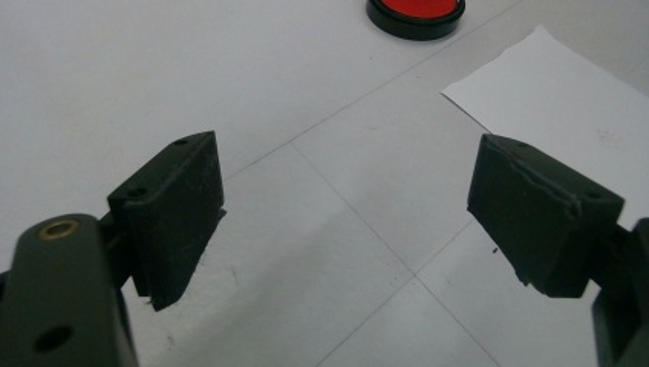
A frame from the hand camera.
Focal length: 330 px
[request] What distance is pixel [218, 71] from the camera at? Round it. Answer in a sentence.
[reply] The camera is separated from pixel [218, 71] by 20 centimetres.
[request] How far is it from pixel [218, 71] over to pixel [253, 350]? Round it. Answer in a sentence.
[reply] distance from pixel [218, 71] to pixel [253, 350] is roughly 16 centimetres
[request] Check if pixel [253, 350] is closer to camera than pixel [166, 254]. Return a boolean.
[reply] False
